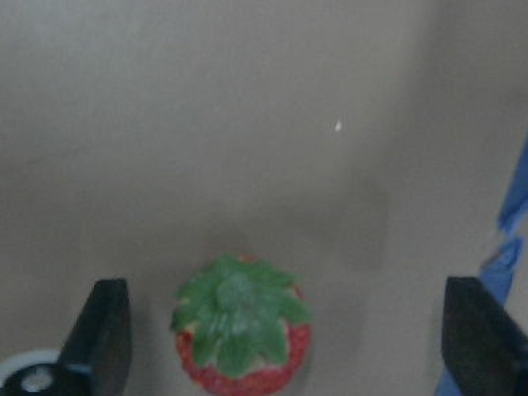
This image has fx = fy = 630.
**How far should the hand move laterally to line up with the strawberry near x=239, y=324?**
11 millimeters to the left.

